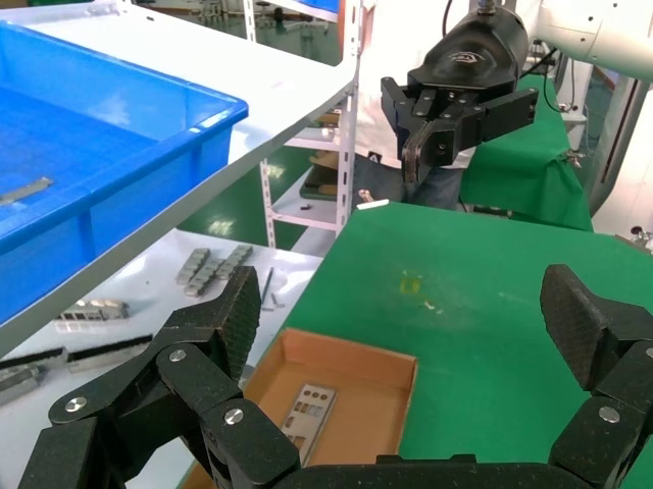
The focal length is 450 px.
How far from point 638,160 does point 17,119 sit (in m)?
1.90

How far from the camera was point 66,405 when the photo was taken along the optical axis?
9.9 centimetres

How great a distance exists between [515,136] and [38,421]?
137.4 cm

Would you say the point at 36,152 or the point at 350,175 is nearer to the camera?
the point at 36,152

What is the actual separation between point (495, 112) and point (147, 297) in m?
0.77

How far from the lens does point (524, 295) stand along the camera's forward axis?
2.314ft

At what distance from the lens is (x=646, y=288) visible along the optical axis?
71.6 cm

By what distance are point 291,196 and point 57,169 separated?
59.10 inches

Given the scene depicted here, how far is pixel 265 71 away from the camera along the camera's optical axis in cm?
73.7

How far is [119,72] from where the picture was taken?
468 mm

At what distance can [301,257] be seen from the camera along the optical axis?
988mm

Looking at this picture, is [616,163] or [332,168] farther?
[332,168]

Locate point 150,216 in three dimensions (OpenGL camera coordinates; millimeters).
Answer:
(-139, 22, -368)

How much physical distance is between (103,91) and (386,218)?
1.854 feet

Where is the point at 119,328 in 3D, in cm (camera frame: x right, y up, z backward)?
(-36.4, -15.0, -82.2)

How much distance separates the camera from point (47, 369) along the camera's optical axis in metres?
0.75

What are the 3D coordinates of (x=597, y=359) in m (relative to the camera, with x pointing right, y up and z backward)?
(0.076, -0.032, -0.117)

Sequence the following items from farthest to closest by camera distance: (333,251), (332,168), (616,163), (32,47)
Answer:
(332,168) → (616,163) → (333,251) → (32,47)

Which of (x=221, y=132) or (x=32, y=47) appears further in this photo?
(x=32, y=47)

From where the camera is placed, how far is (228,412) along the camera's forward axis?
3.56 inches

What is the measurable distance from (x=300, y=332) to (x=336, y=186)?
1.45 m

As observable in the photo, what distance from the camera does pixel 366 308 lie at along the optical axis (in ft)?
2.25

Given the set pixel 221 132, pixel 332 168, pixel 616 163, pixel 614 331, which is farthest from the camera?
pixel 332 168
